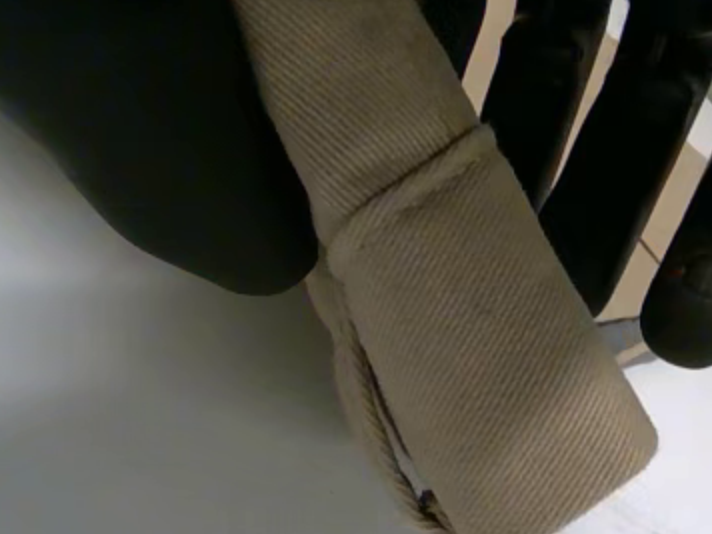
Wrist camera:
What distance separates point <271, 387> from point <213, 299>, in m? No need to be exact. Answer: ~0.02 m
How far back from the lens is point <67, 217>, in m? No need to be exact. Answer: Maybe 0.17 m.
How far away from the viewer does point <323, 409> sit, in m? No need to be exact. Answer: Point <323, 409> sits about 0.17 m away.
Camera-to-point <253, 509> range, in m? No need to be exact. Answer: Close to 0.14 m.
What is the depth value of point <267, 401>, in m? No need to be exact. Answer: Approximately 0.16 m.
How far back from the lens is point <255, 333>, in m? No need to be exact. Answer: It's roughly 0.17 m from the lens.
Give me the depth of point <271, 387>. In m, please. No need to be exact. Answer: Roughly 0.16 m from the viewpoint.
